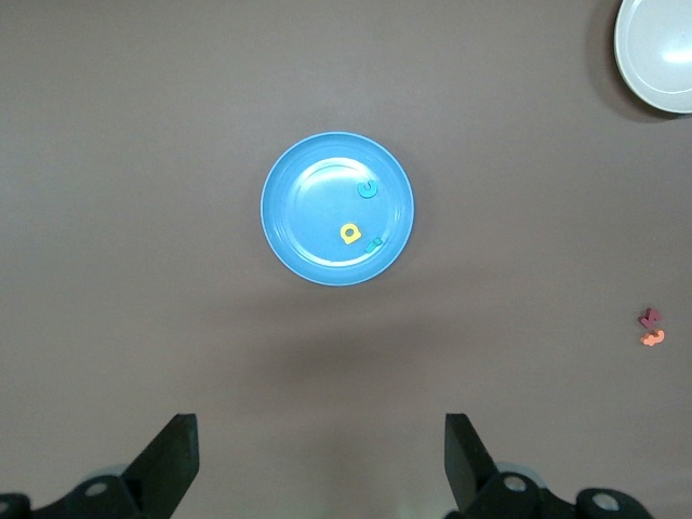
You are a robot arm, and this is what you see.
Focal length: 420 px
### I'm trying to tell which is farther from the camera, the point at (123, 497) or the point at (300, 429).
point at (300, 429)

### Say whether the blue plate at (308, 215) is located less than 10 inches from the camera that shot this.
no

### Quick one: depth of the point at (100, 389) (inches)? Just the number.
23.7

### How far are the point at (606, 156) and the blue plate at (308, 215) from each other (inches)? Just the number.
16.0

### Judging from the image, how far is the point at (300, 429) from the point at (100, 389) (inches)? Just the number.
11.6

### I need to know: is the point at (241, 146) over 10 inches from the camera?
yes

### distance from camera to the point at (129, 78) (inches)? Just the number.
20.8

